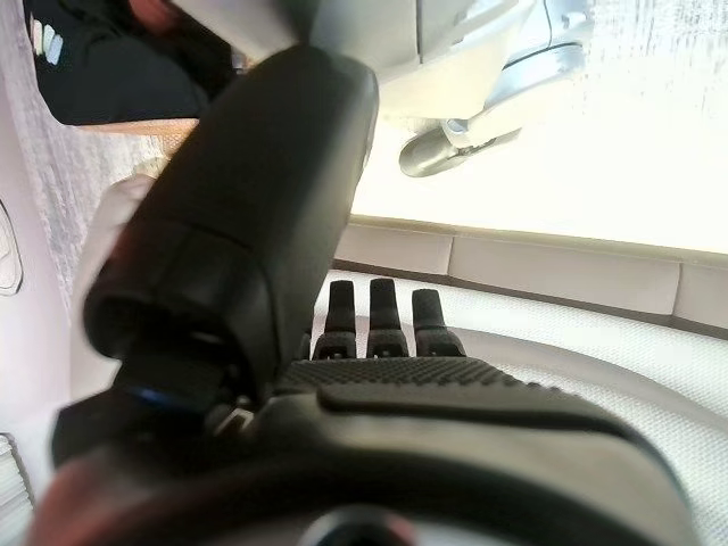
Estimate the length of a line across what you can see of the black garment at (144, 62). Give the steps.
Physical size ≈ 32.7 cm
Edge pixels: (35, 62), (230, 62)
Size in pixels = 230 − 35 = 195 px
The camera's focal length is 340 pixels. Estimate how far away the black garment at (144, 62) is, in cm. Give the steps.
Depth = focal length × physical size ÷ size in pixels = 340 × 32.7 ÷ 195 = 57.0 cm
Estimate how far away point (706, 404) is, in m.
0.295
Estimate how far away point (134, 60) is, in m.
0.529
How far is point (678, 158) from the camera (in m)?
0.464
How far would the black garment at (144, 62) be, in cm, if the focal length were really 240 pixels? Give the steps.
Depth = focal length × physical size ÷ size in pixels = 240 × 32.7 ÷ 195 = 40.2 cm
